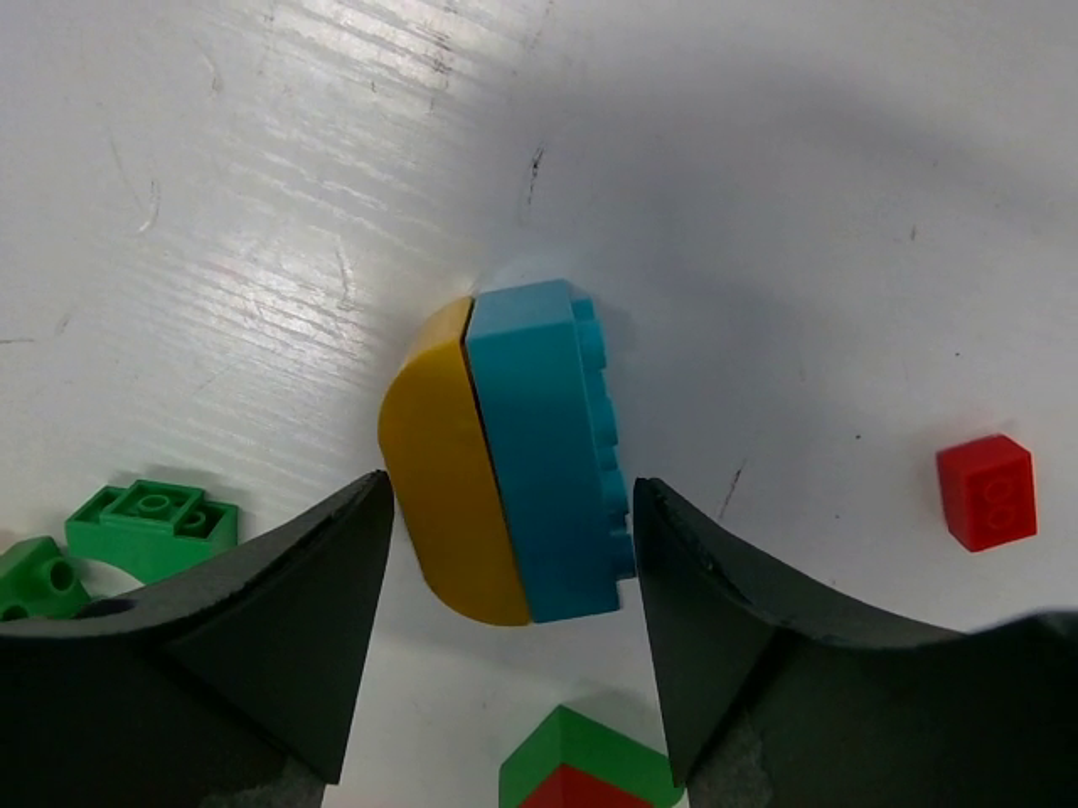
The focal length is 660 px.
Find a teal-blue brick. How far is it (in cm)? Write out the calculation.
Pixel: (533, 340)
Edges: (492, 463), (617, 438)
Size in pixels = sqrt((617 - 492)**2 + (463 - 438)**2) = 127 px
Real size ~ 2.4 cm
Depth = focal length * real size / size in pixels = 660 * 2.4 / 127 = 12.5 cm
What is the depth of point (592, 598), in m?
0.134
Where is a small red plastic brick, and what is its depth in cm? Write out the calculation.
Pixel: (986, 475)
Edges: (980, 439), (998, 544)
Size in pixels = sqrt((998 - 980)**2 + (544 - 439)**2) = 107 px
Real size ~ 2.6 cm
Depth = focal length * real size / size in pixels = 660 * 2.6 / 107 = 16.0 cm
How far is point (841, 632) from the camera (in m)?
0.064
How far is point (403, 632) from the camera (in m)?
0.178
